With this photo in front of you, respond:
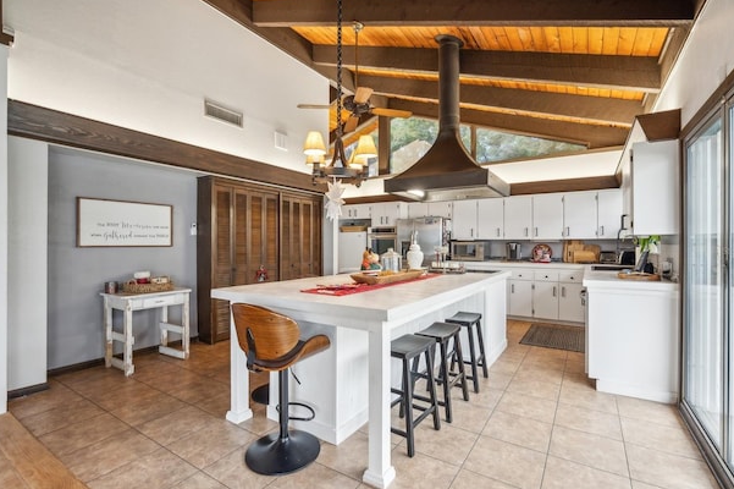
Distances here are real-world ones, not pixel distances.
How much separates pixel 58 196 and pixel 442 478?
422 cm

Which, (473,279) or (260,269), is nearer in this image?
(473,279)

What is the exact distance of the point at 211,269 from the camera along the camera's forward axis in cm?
469

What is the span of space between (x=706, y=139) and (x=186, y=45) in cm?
517

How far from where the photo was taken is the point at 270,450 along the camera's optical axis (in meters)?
2.17

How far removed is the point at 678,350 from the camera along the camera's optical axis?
2.76 meters

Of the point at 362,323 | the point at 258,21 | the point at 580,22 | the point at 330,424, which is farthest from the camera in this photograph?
the point at 258,21

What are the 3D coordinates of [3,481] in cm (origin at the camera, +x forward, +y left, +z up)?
(195, 192, -125)

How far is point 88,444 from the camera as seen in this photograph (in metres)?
2.31

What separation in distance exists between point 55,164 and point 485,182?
4171mm

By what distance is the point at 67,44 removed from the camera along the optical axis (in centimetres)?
348

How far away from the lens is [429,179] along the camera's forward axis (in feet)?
12.1

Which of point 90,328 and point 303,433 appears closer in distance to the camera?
point 303,433

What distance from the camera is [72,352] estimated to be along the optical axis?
373 centimetres

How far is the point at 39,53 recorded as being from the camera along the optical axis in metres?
3.31

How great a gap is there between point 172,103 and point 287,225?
229cm

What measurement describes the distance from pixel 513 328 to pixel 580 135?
10.4 ft

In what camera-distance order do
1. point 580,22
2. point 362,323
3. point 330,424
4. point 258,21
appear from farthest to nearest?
point 258,21 → point 580,22 → point 330,424 → point 362,323

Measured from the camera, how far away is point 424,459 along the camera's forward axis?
83.1 inches

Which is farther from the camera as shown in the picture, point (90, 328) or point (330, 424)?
point (90, 328)

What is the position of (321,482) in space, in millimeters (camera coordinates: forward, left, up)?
(1914, 237, -1261)

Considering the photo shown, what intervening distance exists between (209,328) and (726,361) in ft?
15.8

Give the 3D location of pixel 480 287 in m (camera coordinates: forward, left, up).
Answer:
(3.23, -1.02, -0.39)
